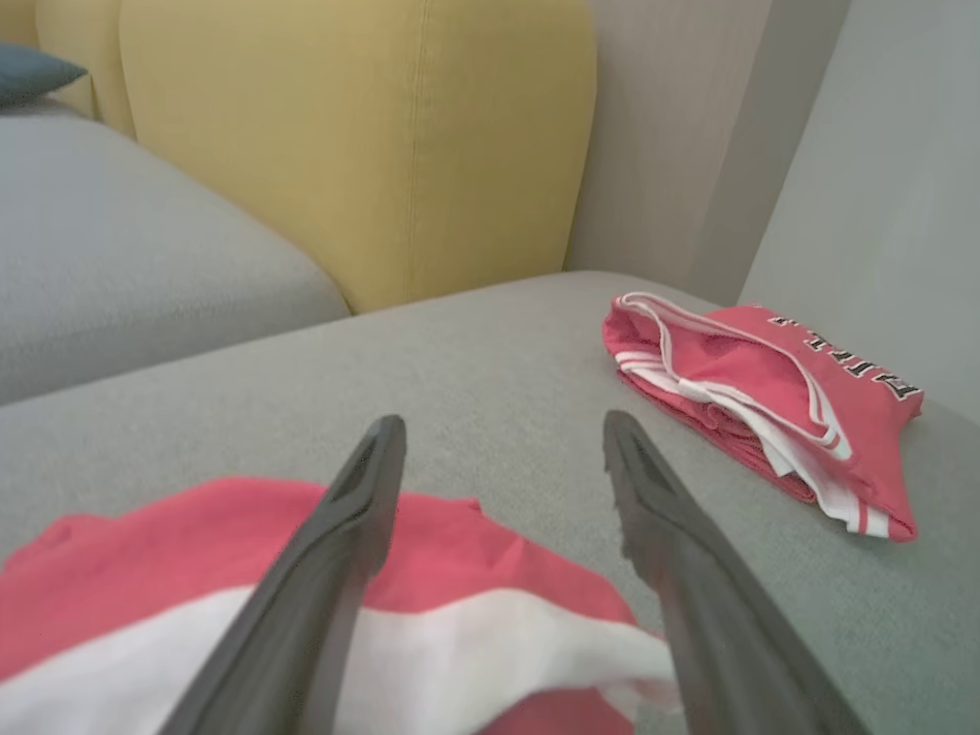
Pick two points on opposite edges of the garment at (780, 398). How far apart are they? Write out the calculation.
Physical size: about 19.2 cm
Edges: (613, 301), (902, 469)
Size in pixels = sqrt((902 - 613)^2 + (469 - 301)^2) = 334 px
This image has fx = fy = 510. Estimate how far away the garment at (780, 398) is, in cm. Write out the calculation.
Distance = focal length * physical size / size in pixels = 510 * 19.2 / 334 = 29.3 cm
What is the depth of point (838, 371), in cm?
34.4
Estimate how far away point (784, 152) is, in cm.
70.5
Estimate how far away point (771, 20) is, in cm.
51.7
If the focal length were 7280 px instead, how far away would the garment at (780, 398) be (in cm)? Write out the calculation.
Distance = focal length * physical size / size in pixels = 7280 * 19.2 / 334 = 418.5 cm
